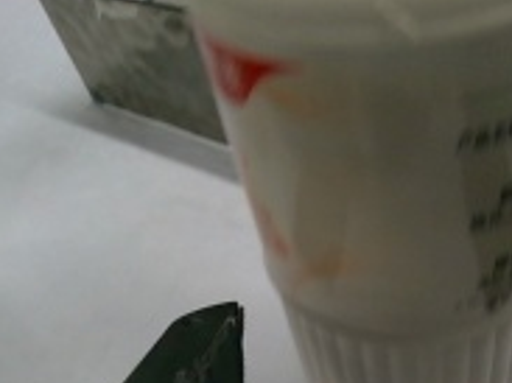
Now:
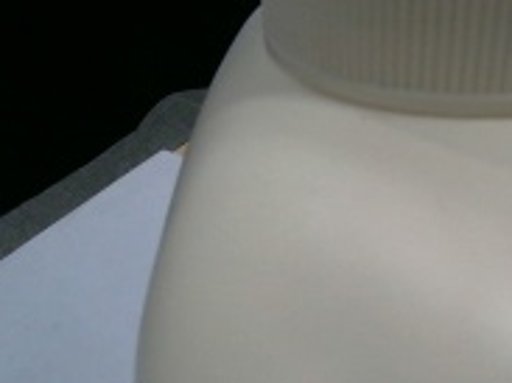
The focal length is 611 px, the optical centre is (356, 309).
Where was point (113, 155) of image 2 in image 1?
hidden
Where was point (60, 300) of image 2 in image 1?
out of view
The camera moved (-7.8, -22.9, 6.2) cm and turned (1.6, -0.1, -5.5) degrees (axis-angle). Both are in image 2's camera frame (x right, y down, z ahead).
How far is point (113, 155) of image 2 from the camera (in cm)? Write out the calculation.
In image 1: hidden, so can't triangulate
Depth by eye ≈ 157.6 cm
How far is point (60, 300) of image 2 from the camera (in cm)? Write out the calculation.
In image 1: out of view, so can't triangulate
Depth by eye ≈ 41.4 cm
